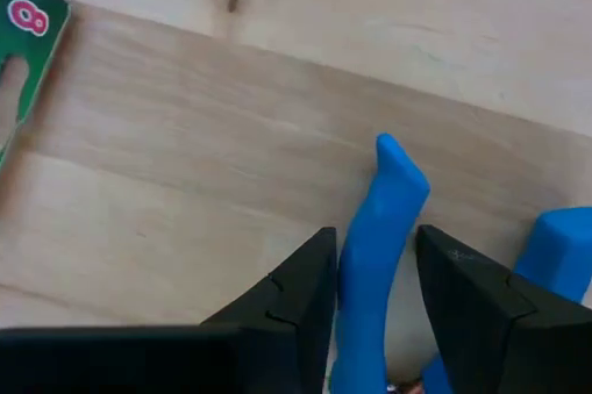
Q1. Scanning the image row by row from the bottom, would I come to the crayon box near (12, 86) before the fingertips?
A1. No.

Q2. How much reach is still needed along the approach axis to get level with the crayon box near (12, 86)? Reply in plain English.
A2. In the gripper's forward direction, the gap from the tips to the crayon box near (12, 86) measures 9 millimeters.

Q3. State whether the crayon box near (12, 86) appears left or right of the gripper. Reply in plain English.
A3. In this image, the crayon box near (12, 86) sits on the gripper's left.

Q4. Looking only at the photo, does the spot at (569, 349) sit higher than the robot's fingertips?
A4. No.

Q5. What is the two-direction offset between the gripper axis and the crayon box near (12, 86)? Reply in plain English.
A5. The in-plane displacement from the gripper axis to the crayon box near (12, 86) amounts to 102 millimeters to the left and 45 millimeters up.

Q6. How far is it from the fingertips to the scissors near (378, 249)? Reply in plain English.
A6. The scissors near (378, 249) sits 9 millimeters from the gripper's fingertips.

